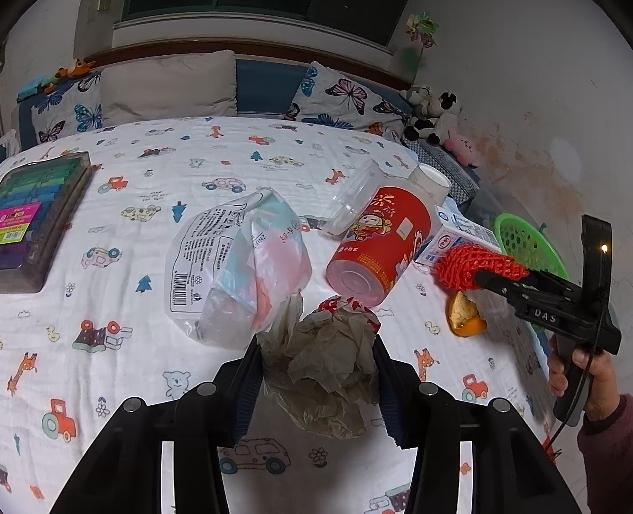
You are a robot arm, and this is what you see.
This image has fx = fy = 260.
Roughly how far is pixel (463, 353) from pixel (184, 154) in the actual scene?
Approximately 44.3 cm.
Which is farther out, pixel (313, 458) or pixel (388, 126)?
Pixel (388, 126).
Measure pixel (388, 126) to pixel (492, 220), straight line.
Approximately 68.6 cm.
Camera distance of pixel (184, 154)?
Approximately 32.6 cm.
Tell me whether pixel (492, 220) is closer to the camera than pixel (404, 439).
No.
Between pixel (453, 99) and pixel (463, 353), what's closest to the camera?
Pixel (463, 353).
